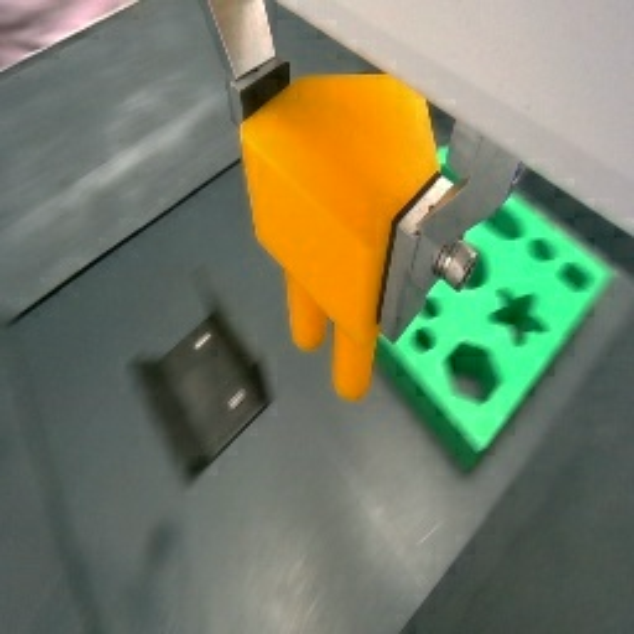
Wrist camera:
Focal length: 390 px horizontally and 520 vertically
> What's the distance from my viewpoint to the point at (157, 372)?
about 43.7 centimeters
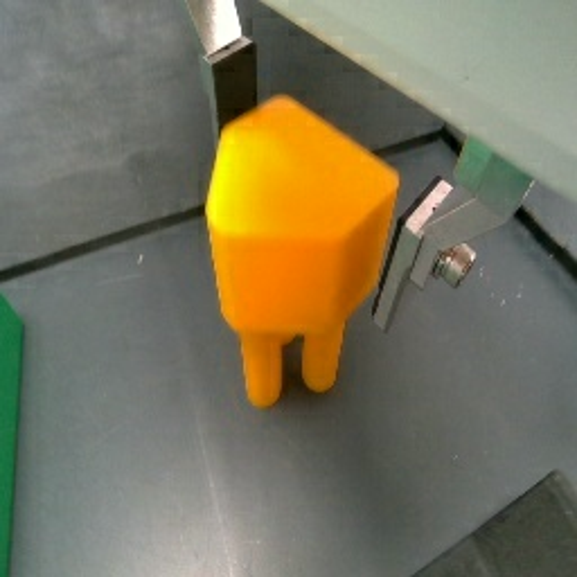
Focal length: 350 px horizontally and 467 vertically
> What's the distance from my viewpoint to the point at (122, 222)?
about 24.5 centimeters
